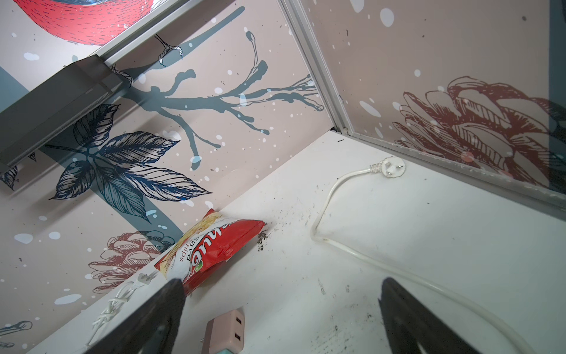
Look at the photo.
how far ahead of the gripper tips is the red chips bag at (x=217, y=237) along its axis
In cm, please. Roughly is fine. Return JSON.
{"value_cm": 21}

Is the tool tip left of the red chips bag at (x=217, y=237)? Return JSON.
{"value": false}

